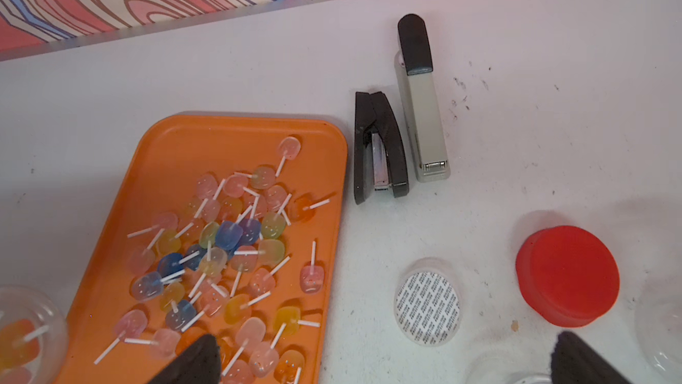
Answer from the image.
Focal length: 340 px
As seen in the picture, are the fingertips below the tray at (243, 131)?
yes
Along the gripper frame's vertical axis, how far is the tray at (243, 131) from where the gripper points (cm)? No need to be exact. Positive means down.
5
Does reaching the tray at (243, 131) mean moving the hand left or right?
left
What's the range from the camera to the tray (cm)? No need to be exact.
37
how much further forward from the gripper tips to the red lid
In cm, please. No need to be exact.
13
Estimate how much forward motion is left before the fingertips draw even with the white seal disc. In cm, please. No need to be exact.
15
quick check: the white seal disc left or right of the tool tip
right
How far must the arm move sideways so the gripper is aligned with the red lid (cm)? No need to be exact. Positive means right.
13
